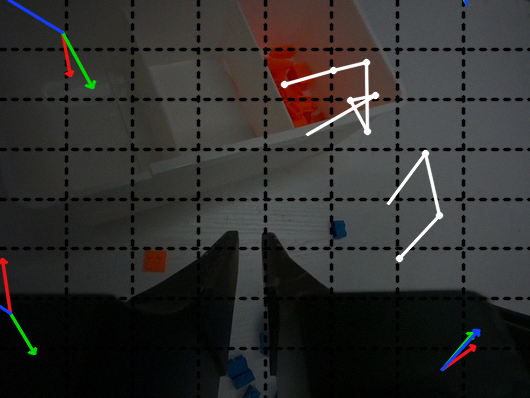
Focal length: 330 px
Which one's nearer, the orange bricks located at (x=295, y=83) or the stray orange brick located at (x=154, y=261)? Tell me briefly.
The stray orange brick, it seems.
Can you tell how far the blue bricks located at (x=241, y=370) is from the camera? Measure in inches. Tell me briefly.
Close to 9.5 inches.
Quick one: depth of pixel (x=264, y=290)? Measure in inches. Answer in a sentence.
Its depth is about 10.6 inches.
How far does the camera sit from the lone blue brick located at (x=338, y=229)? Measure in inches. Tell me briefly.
Approximately 11.8 inches.
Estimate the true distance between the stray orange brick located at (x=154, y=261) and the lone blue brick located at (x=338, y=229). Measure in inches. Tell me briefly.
Straight line: 6.4 inches.
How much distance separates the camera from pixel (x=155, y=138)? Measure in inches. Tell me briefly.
About 10.8 inches from the camera.
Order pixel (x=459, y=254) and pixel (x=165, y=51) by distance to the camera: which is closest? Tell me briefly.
Looks like pixel (x=165, y=51).
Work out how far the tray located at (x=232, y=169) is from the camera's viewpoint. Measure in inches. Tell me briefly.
Looks like 9.2 inches.
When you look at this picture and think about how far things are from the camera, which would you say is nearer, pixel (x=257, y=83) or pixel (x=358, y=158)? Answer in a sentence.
Pixel (x=257, y=83) is closer.
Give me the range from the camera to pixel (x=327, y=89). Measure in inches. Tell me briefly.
About 12.3 inches.
